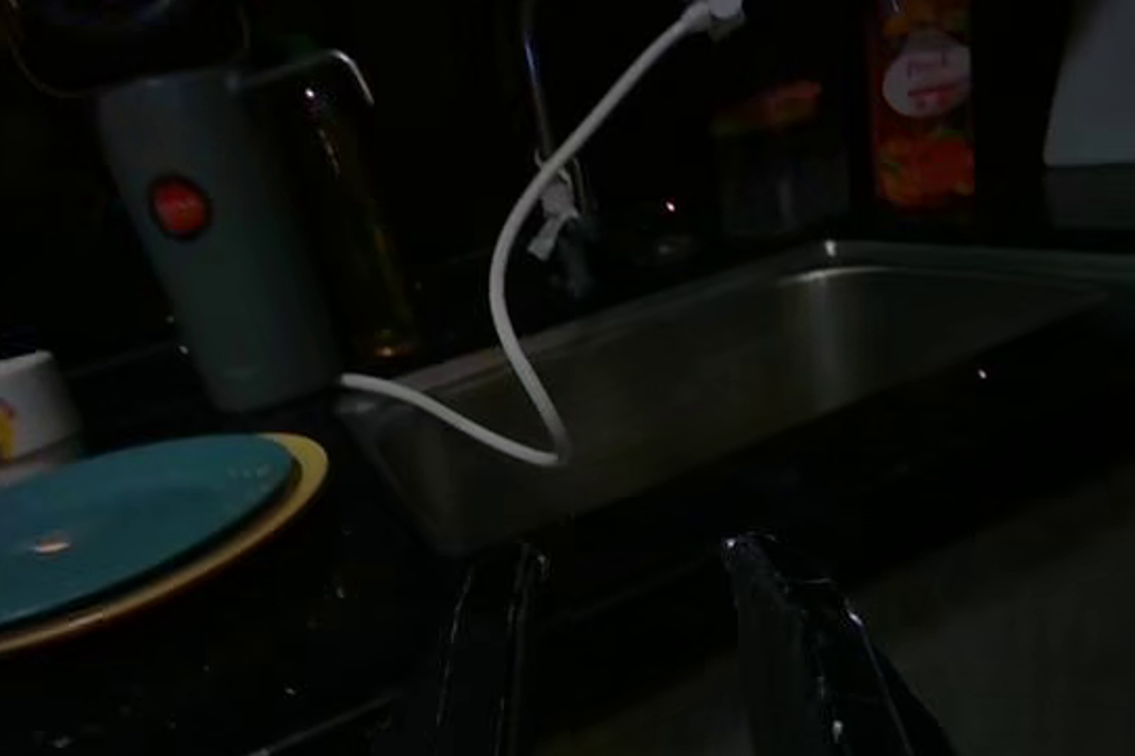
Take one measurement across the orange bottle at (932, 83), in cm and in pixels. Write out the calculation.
Actual size ≈ 8.6 cm
Edges: (871, 85), (969, 82)
Size in the image = √((969 - 871)² + (85 - 82)²) = 98 px
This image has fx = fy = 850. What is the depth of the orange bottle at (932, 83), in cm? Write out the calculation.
Distance from the camera = focal length × actual size / size in the image = 850 × 8.6 / 98 = 74.6 cm
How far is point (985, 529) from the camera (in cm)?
37.1
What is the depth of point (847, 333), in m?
0.794
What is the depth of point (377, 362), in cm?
71.8
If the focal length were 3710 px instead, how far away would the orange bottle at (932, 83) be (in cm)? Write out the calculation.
Distance from the camera = focal length × actual size / size in the image = 3710 × 8.6 / 98 = 325.6 cm
